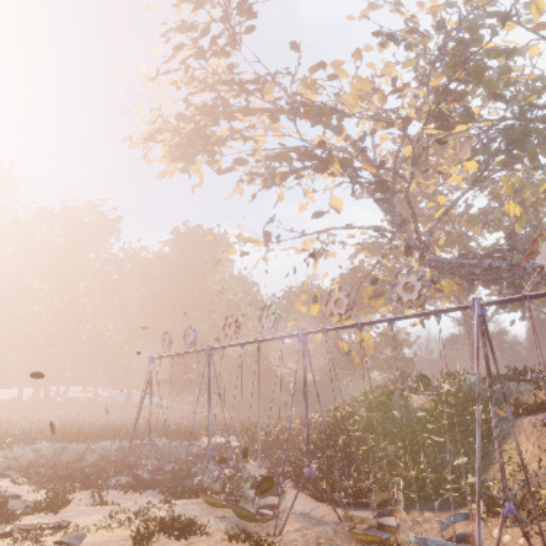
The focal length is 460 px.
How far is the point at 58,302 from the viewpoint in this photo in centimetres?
7142

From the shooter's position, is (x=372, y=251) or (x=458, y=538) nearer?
(x=458, y=538)

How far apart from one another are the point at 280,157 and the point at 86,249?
5622 centimetres

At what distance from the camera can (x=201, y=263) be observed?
6602cm

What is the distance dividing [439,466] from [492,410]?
8.88m

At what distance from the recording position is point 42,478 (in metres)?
21.4

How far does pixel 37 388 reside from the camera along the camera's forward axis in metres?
71.0

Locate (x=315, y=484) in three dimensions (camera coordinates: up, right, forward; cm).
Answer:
(-871, 163, 1934)

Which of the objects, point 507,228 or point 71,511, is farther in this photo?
point 507,228

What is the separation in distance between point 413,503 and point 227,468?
28.5ft

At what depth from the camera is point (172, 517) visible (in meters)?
14.6

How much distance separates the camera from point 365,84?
86.3 feet

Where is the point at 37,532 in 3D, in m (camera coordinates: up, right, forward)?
(-7.83, -7.15, 13.02)

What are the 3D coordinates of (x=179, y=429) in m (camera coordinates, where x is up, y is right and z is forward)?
(-10.81, -6.62, 31.31)

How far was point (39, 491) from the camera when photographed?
61.8ft

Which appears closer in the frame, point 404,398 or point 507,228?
point 404,398

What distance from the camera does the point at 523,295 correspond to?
10949mm

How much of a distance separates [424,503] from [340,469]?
165 inches

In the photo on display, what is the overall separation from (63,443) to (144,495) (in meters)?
12.4

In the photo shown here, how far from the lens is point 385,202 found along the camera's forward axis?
2084 centimetres

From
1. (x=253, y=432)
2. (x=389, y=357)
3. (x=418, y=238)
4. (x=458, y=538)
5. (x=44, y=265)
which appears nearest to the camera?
(x=458, y=538)

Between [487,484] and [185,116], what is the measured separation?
26.1 meters

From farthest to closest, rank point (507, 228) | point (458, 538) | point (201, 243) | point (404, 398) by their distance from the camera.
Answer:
point (201, 243)
point (507, 228)
point (404, 398)
point (458, 538)
